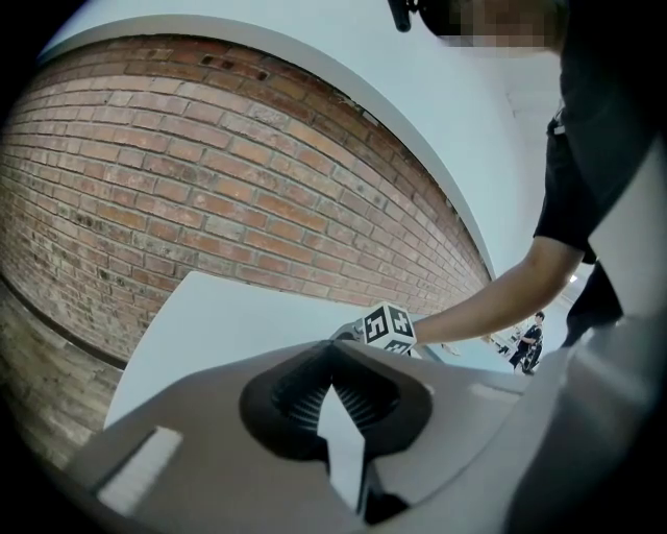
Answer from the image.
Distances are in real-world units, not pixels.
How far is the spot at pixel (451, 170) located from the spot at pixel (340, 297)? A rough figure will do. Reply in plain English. It comes to 69 centimeters.
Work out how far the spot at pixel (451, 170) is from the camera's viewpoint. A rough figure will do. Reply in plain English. Close to 46 centimeters.
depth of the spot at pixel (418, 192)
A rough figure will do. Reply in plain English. Looks like 61 centimeters.
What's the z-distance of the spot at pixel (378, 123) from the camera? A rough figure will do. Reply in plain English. Maybe 43 centimeters.
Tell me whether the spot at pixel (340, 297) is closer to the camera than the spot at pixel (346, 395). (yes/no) No
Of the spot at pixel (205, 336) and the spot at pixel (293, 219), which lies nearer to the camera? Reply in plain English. The spot at pixel (205, 336), it seems.
